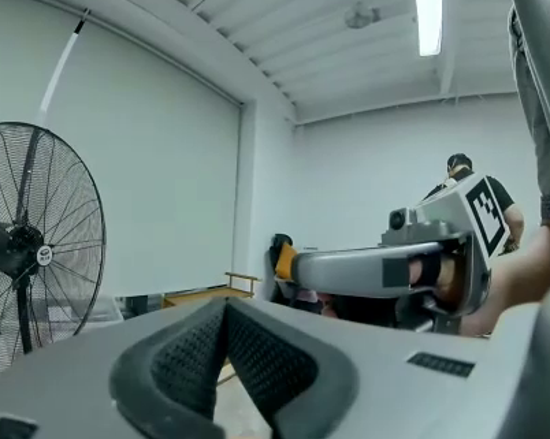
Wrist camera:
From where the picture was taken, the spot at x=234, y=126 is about 77 in away.
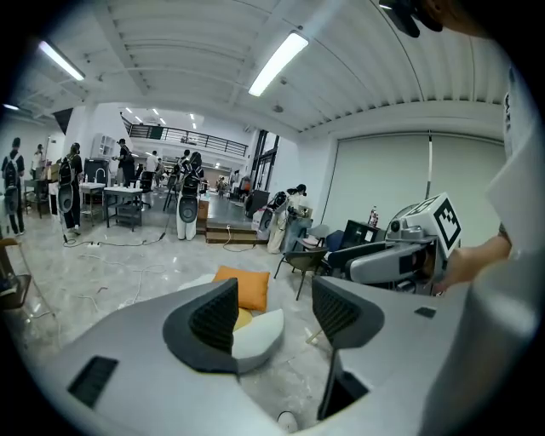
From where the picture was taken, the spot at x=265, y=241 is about 108 in away.
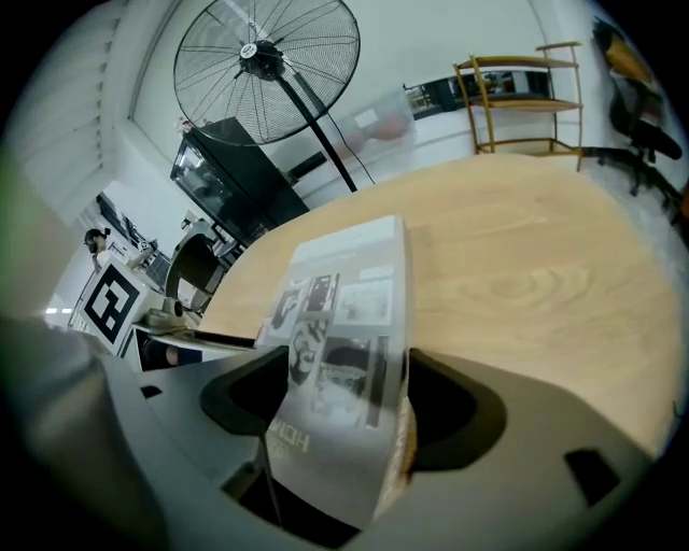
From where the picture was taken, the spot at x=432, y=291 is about 6 in away.
